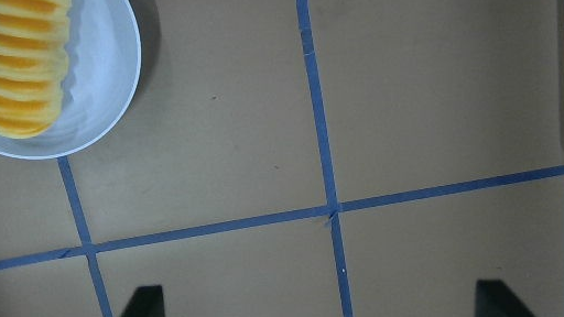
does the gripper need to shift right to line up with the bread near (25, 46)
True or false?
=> False
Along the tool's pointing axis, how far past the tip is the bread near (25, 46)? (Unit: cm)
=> 26.8
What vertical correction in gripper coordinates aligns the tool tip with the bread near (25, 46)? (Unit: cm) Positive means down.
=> -8.0
